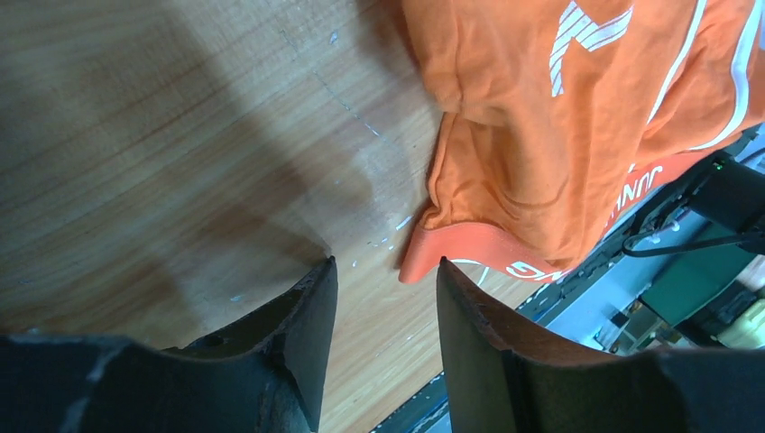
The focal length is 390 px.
<question>The orange cloth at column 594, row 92 — how far ahead of the fingertips along the approach axis, in meters?</question>
<answer>0.050 m</answer>
<question>Give the horizontal offset in the image from the fingertips to the orange cloth. Use meters.</question>
<answer>0.079 m to the right</answer>
